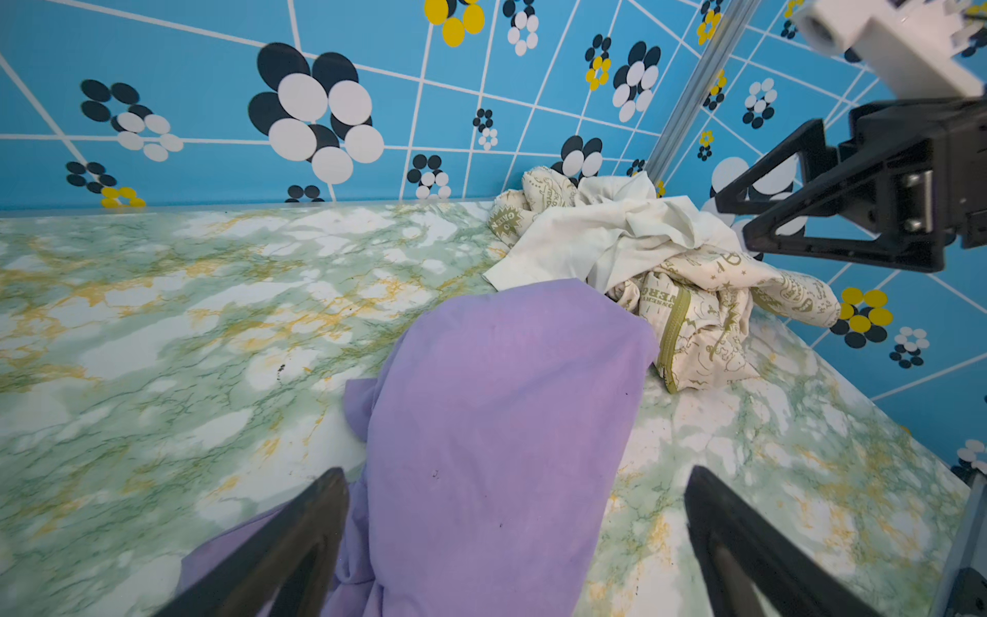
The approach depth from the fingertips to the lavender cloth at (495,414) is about 6.3 in.
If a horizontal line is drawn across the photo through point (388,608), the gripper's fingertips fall above it.
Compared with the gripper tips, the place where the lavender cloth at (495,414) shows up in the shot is higher.
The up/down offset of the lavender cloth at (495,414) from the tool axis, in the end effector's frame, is 5.5 in down.
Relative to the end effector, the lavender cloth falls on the left.
